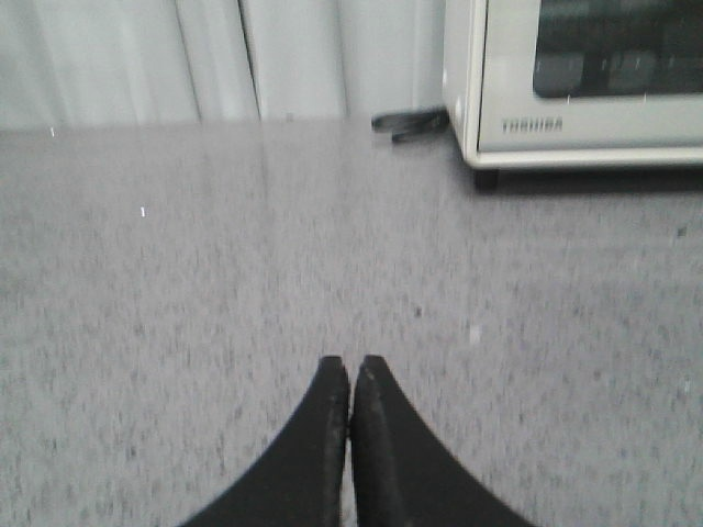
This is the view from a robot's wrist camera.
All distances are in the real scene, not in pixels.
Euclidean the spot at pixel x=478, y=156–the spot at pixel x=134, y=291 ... 24 cm.
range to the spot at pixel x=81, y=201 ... 44 cm.
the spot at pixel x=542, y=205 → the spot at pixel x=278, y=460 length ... 35 cm.
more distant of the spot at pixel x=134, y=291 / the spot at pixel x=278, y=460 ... The spot at pixel x=134, y=291.
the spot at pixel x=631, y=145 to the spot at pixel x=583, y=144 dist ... 3 cm.
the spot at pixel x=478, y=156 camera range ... 39 cm.
